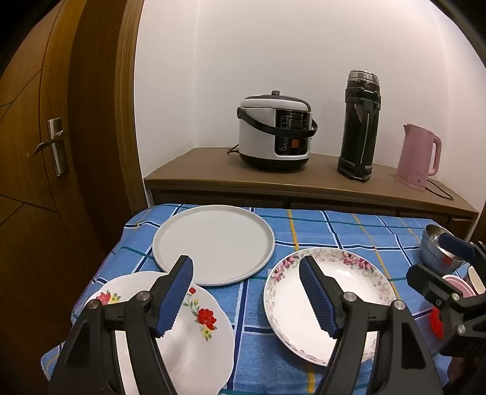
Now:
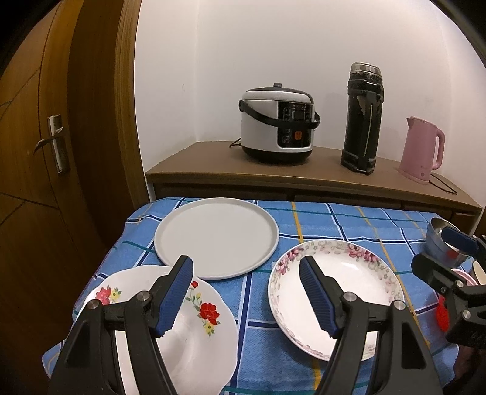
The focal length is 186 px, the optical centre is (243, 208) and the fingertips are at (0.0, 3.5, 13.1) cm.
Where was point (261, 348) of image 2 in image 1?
[257, 352]
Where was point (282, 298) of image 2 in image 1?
[277, 305]
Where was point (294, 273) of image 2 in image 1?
[290, 279]
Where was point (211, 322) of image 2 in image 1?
[208, 327]
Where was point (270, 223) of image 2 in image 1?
[267, 231]
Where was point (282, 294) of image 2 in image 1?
[278, 300]
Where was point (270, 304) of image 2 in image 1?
[266, 310]
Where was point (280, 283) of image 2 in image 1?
[275, 290]
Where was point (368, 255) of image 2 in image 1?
[362, 262]
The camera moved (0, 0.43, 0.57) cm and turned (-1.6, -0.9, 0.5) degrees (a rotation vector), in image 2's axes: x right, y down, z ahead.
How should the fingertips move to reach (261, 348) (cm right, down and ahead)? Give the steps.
Same point in image 1: (257, 352)
Lens distortion: too large to triangulate
Depth ~ 13.7 cm
Right of the camera ~ 1.7 cm
Down from the camera ~ 13.0 cm
Offset = (right, down, depth) - fingertips = (1.7, 13.0, 13.7) - (0.0, 3.5, 13.1) = (1.7, 9.5, 0.6) cm
Would the fingertips close on that exact spot? no
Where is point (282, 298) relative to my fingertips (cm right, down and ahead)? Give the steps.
Same point in image 1: (277, 305)
Lens distortion: too large to triangulate
Depth ~ 17.0 cm
Right of the camera ~ 3.9 cm
Down from the camera ~ 9.2 cm
Offset = (right, down, depth) - fingertips = (3.9, 9.2, 17.0) - (0.0, 3.5, 13.1) = (3.9, 5.7, 3.9) cm
Would the fingertips close on that exact spot? no
